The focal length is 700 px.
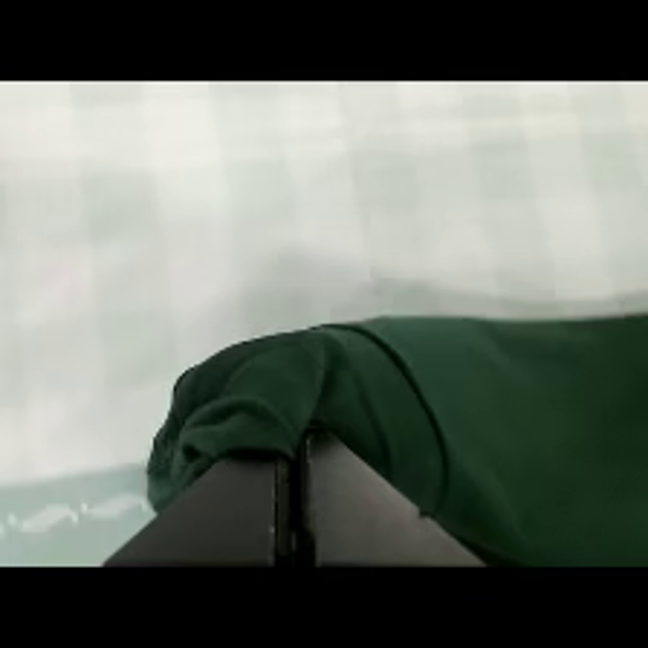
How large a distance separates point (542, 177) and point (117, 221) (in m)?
0.260

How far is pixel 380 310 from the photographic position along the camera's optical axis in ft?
1.302

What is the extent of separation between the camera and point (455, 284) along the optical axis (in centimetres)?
41.1

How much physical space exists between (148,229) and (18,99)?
10.0cm

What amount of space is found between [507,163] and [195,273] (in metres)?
0.206

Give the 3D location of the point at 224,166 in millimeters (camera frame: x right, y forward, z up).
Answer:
(-44, 395, 96)

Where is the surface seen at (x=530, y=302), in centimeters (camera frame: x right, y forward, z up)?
(13.8, 41.9, 2.0)

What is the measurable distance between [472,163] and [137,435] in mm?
256

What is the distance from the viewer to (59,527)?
345 mm

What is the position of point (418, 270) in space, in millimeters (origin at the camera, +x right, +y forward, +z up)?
(68, 408, 38)

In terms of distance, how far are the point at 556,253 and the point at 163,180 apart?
24.1cm

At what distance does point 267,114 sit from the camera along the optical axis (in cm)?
40.5

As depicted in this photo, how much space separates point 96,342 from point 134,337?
0.019 metres

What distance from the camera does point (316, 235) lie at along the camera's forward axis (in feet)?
1.308

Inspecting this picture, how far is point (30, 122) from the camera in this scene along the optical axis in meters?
0.377

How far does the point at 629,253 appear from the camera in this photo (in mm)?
439

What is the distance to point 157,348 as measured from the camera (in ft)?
1.214

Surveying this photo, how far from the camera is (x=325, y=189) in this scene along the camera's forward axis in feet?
1.328
